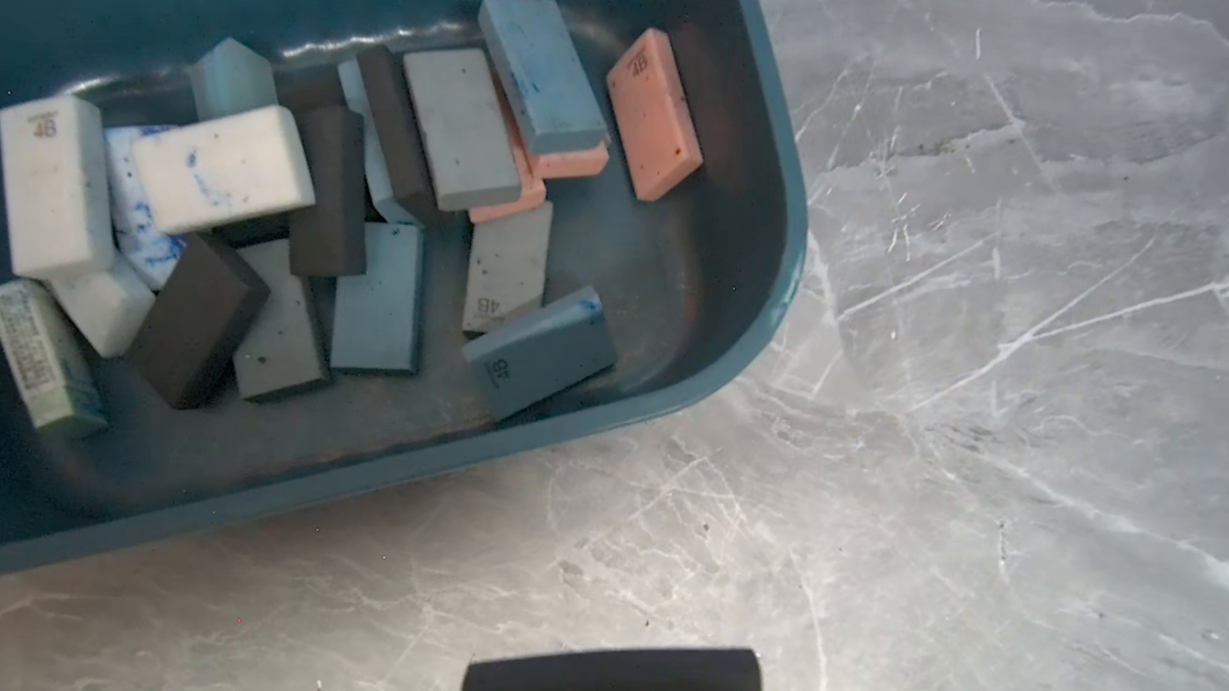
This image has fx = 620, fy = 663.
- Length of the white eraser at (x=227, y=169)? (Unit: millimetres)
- 46 millimetres
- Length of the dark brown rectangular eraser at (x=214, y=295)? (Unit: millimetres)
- 47 millimetres
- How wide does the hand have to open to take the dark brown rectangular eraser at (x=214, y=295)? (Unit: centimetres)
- 2.7 centimetres
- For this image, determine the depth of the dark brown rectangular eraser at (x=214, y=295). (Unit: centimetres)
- 17.9 centimetres
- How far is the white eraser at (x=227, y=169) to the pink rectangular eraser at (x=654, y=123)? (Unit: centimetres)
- 12.7 centimetres
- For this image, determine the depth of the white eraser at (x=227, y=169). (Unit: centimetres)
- 17.3 centimetres
